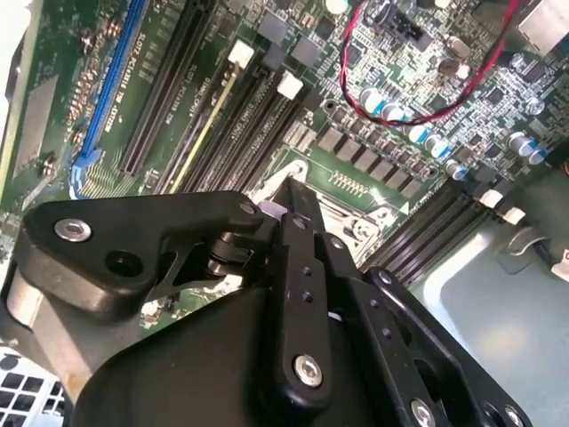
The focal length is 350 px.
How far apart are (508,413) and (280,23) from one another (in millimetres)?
134

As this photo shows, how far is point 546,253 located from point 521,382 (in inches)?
2.49

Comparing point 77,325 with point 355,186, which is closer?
point 77,325

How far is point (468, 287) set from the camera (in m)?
0.205

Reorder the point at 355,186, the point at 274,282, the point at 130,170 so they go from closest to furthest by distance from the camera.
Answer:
the point at 274,282, the point at 130,170, the point at 355,186

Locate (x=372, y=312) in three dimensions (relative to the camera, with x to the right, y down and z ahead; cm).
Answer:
(2.1, 2.4, 8.5)

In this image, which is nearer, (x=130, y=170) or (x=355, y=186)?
(x=130, y=170)

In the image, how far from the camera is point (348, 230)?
189 millimetres

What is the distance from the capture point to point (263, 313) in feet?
0.261

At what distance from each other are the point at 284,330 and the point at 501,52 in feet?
0.479

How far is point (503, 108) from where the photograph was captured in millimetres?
159

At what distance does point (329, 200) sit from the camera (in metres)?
0.178

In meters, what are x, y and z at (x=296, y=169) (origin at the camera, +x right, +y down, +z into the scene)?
(0.006, -0.021, 0.168)

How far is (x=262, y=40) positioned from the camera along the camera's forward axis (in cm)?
13.2

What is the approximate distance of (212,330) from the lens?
0.069 metres

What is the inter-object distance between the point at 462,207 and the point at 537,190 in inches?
1.62

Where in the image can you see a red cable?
[420,121]

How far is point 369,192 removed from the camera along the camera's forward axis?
181mm
